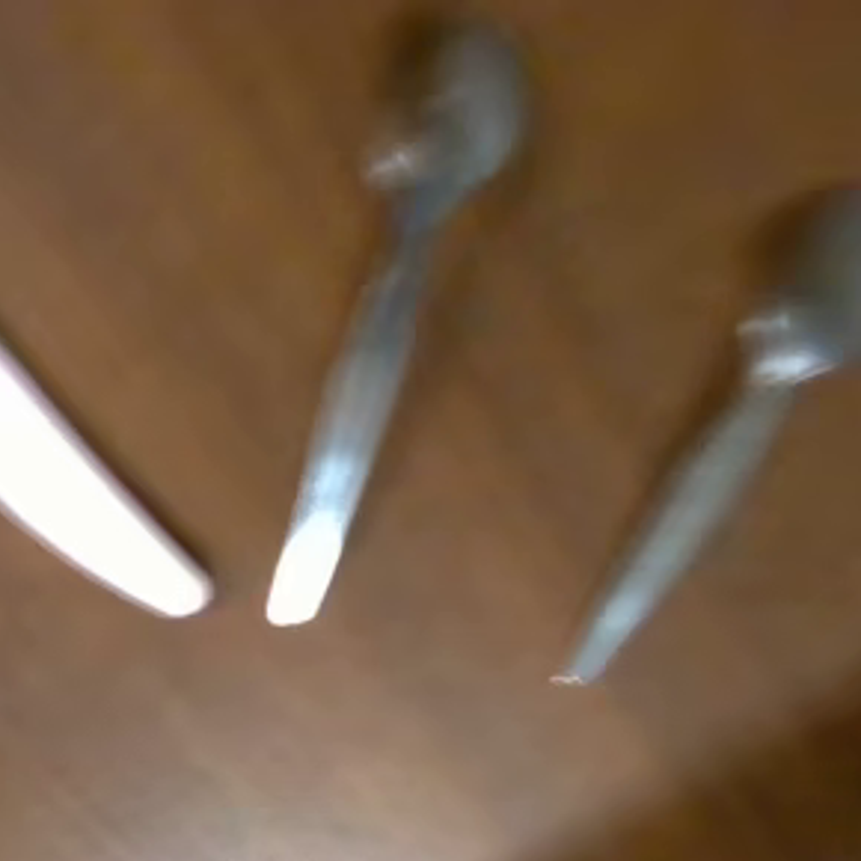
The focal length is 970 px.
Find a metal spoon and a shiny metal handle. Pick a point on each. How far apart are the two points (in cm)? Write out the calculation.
Metal spoon: pixel (835, 313), depth: about 21.9 cm
Shiny metal handle: pixel (366, 381), depth: about 21.8 cm
Offset in the image plane: about 10.8 cm
Depth offset = 21.9 - 21.8 = 0.1 cm
Total distance = sqrt(offset in the image plane^2 + depth offset^2) = sqrt(10.8^2 + 0.1^2) = 10.8 cm
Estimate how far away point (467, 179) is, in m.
0.206
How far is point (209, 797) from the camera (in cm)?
24.7
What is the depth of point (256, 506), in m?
0.225
